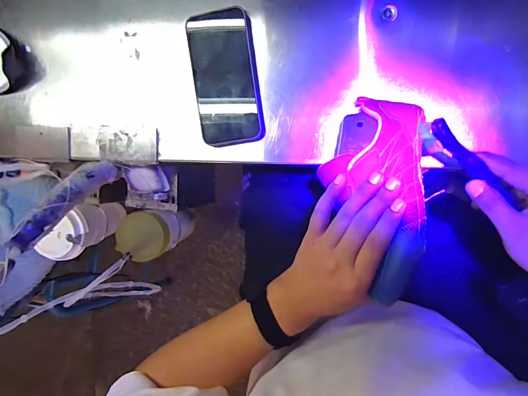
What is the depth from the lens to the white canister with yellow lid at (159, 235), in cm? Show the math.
Opposite edges: (115, 231), (192, 231)
Physical size parallel to the image plane ≈ 12.7 cm
Size in pixels = 192 - 115 = 77 px
Focal length ≈ 340 px
Depth = focal length · physical size / size in pixels = 340 · 12.7 / 77 = 56.1 cm
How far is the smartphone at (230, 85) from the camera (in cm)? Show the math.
Opposite edges: (216, 10), (235, 144)
Physical size parallel to the image plane ≈ 17.0 cm
Size in pixels = √((235 - 216)² + (144 - 10)²) = 135 px
Depth = focal length · physical size / size in pixels = 340 · 17.0 / 135 = 42.8 cm
